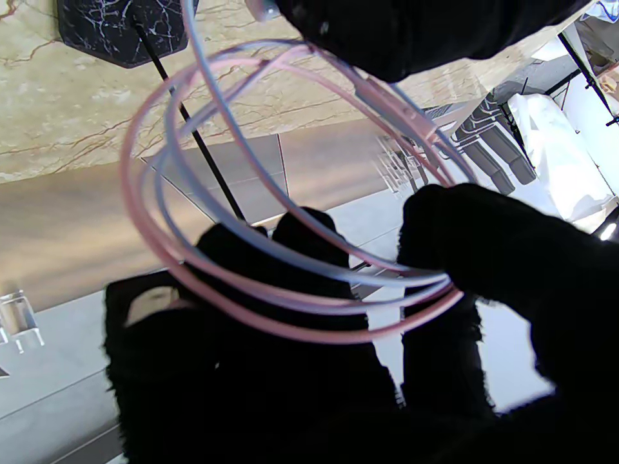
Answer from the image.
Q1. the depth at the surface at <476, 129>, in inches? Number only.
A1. 42.3

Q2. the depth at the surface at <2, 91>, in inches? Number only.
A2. 11.7

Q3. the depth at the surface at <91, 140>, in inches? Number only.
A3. 15.6

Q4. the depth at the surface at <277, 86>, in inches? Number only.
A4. 17.9

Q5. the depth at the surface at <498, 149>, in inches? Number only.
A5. 42.5

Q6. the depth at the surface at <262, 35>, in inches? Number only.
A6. 14.3

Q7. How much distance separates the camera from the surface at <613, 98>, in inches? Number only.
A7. 65.3

